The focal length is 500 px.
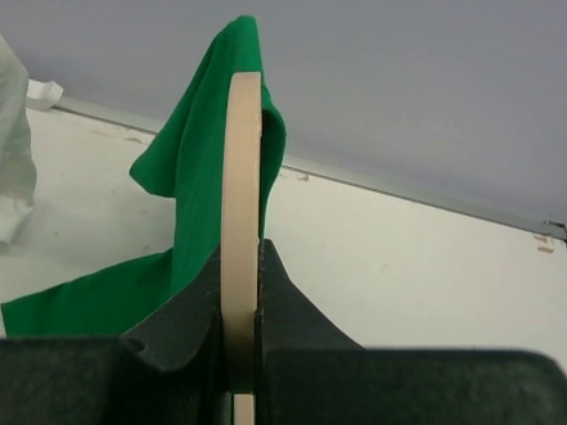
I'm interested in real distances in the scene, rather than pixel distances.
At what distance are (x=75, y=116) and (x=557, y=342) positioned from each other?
71.5 centimetres

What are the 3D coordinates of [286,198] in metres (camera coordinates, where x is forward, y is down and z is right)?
(0.670, -0.019, 0.003)

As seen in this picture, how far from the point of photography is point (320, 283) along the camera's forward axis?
2.044 ft

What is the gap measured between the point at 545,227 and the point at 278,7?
58.6cm

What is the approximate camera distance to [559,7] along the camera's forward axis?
511mm

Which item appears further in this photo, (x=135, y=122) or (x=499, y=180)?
(x=499, y=180)

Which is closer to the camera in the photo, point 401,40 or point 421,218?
point 401,40

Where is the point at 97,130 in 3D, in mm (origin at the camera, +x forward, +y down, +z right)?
(622, -104, -235)

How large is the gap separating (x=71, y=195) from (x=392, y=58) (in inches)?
15.84

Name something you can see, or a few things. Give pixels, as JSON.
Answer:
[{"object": "beige hanger", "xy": [241, 140]}]

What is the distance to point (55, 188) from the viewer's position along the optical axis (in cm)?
56.4

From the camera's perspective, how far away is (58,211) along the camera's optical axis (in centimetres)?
55.2

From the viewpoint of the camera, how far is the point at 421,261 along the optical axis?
69.5cm

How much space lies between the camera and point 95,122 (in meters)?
0.628

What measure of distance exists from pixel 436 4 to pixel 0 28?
489 mm

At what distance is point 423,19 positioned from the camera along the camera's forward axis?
531mm

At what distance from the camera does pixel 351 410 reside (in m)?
0.037

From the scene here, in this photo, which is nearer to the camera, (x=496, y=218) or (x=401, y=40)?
(x=401, y=40)
